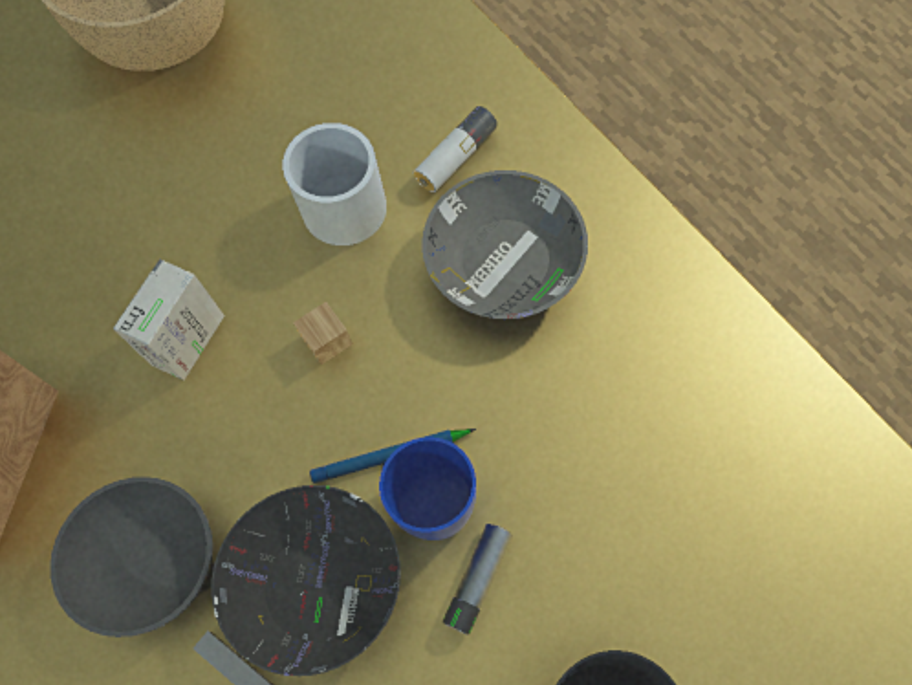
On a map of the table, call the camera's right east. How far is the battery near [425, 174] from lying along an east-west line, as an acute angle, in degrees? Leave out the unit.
50
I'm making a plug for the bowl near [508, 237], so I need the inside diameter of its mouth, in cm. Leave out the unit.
10.5
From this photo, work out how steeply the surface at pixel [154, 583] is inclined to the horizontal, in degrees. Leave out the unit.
0
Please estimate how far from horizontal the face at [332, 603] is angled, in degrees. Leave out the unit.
0
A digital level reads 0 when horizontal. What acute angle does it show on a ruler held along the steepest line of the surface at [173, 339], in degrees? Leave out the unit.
90
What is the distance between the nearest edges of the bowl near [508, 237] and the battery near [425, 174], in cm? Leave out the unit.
2.4
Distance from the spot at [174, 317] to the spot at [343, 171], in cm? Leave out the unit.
16.8
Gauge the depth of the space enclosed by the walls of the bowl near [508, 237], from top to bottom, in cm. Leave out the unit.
2.5
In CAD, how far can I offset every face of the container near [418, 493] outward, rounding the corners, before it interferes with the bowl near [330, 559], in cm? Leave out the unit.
0.4
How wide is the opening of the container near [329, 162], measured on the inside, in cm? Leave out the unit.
5.2
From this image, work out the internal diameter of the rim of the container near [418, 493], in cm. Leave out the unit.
5.2
